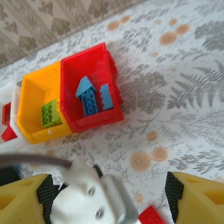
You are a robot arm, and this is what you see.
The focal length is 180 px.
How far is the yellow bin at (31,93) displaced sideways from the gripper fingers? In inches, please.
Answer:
7.8 in to the left
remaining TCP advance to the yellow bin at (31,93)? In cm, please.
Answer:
38.9 cm
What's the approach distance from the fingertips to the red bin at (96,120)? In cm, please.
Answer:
27.3 cm
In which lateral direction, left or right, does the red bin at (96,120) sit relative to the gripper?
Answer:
left
